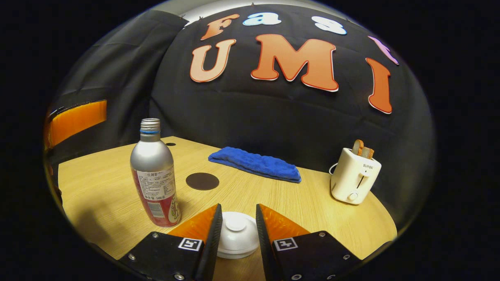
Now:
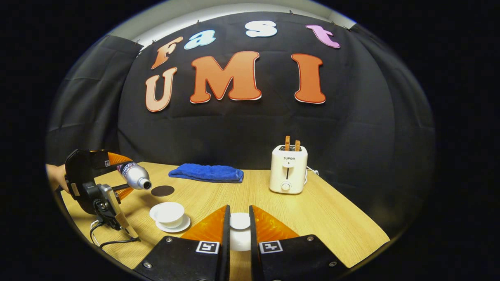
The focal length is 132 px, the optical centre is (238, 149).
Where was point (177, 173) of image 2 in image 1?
[220, 157]
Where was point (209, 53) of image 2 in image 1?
[277, 33]
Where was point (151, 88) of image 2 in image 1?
[199, 57]
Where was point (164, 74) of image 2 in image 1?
[218, 44]
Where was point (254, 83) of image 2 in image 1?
[332, 74]
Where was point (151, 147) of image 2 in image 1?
[188, 121]
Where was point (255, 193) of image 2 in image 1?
[316, 198]
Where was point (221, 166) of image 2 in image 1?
[273, 158]
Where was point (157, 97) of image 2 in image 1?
[206, 68]
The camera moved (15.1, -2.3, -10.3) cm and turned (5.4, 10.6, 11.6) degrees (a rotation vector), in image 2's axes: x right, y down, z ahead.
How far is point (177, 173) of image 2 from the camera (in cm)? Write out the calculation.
Match in image 1: (220, 157)
Lens distortion: too large to triangulate
Depth by eye ≈ 59.9 cm
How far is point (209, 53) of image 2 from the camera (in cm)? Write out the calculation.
Match in image 1: (277, 33)
Lens distortion: too large to triangulate
Depth by eye ≈ 55.6 cm
